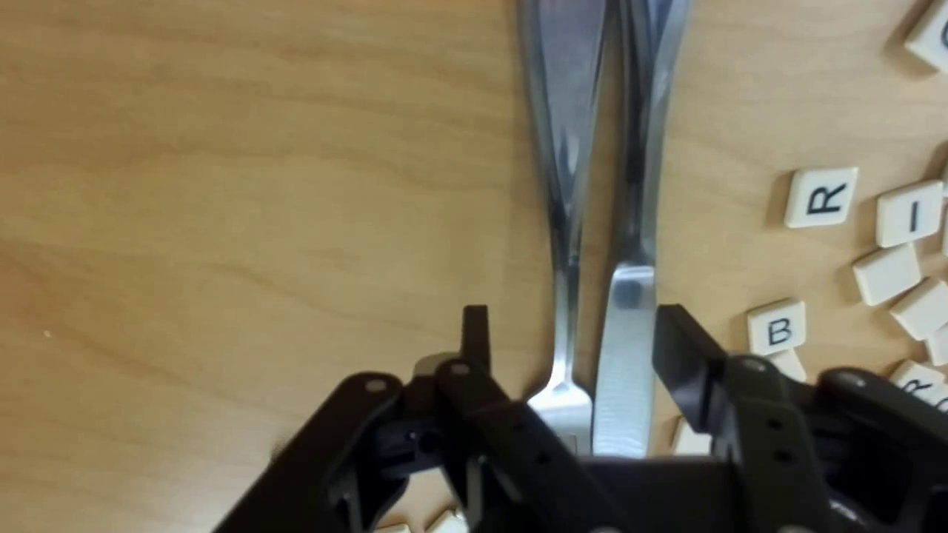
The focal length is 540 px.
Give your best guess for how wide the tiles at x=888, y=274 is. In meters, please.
0.021
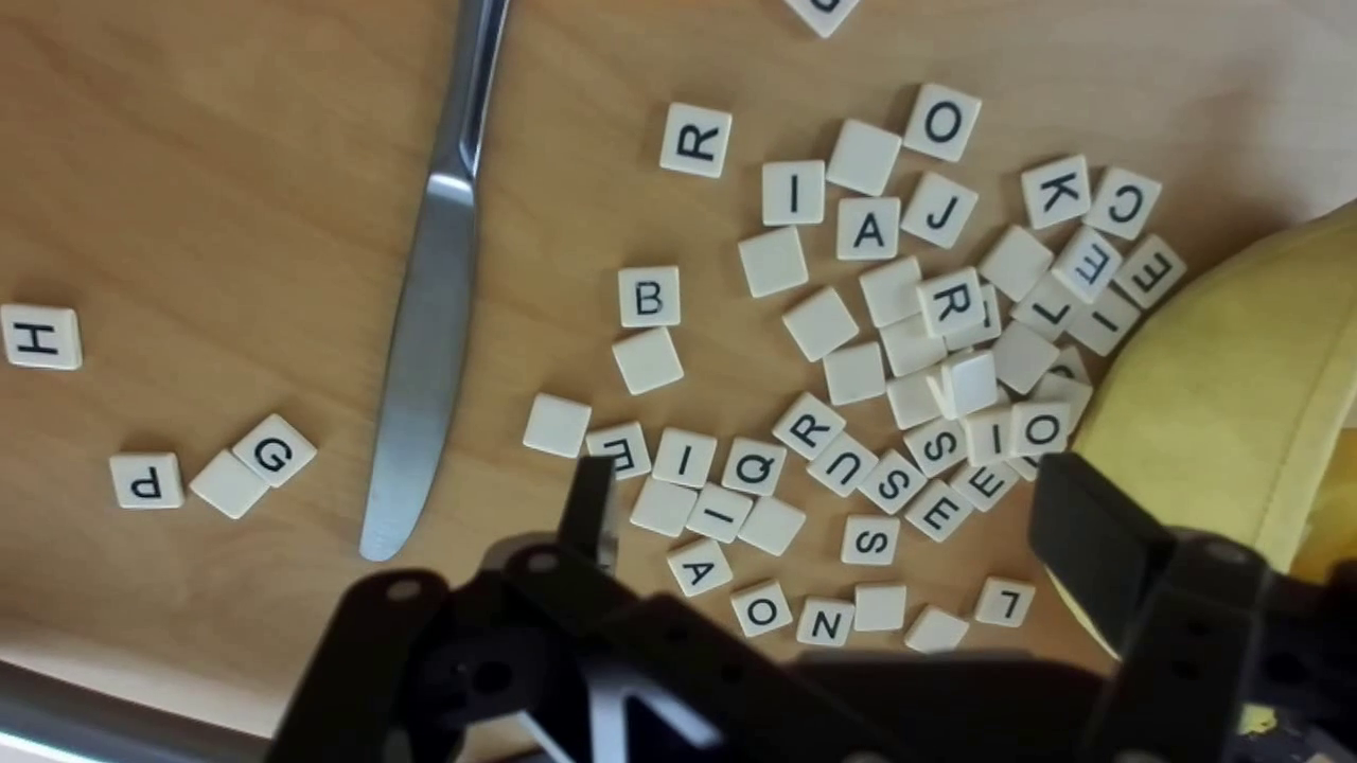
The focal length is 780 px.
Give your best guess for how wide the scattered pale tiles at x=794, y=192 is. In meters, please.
0.019
